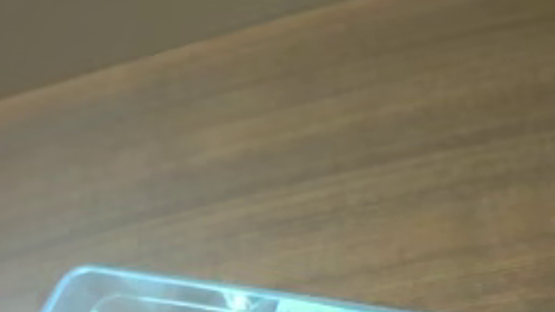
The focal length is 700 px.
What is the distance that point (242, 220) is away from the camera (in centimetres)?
60.7

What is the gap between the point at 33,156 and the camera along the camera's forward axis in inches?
30.82

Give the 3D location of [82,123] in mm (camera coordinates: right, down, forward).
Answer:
(-200, -34, 785)

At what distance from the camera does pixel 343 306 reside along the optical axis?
0.41 metres

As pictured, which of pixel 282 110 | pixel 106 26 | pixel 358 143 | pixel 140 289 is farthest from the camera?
pixel 106 26

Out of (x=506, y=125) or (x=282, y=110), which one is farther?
(x=282, y=110)

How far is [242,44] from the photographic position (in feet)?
2.50

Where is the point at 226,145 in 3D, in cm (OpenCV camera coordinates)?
(-4.4, -1.0, 67.3)

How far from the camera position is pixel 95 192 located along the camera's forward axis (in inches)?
27.84

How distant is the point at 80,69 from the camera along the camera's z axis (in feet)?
2.76

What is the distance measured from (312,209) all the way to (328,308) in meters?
0.17

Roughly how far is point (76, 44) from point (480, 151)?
47.6 cm

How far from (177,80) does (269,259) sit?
0.27 metres

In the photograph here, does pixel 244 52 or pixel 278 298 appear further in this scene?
pixel 244 52

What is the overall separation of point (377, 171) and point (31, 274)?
1.074ft

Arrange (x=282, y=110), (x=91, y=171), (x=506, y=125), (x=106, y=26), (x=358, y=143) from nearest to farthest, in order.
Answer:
(x=506, y=125)
(x=358, y=143)
(x=282, y=110)
(x=91, y=171)
(x=106, y=26)

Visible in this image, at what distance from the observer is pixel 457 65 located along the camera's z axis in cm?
61.8

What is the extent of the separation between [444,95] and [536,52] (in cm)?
9.1

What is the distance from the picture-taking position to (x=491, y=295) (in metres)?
0.47

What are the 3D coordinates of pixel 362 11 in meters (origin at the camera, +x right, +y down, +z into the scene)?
(0.089, -0.149, 0.719)

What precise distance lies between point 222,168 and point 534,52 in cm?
30.0

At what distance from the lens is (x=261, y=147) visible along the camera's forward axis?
2.150ft

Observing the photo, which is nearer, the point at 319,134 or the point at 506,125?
the point at 506,125
